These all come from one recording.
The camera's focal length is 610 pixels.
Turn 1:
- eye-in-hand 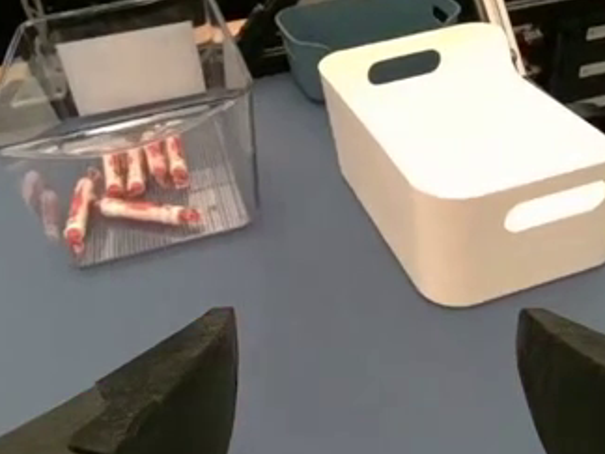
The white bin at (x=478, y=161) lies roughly 13.8 inches from the fingertips.
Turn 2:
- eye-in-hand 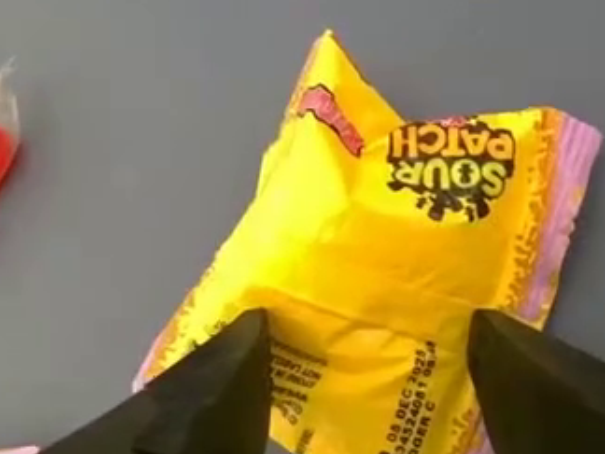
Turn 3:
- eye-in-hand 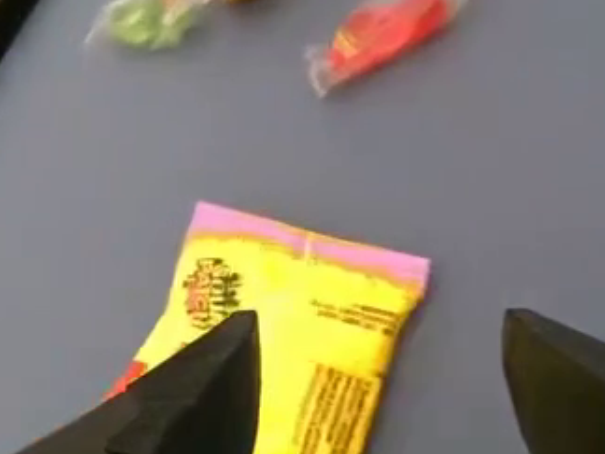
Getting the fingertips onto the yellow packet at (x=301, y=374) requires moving 0.6 inches to the left, 1.4 inches down and 1.8 inches forward.
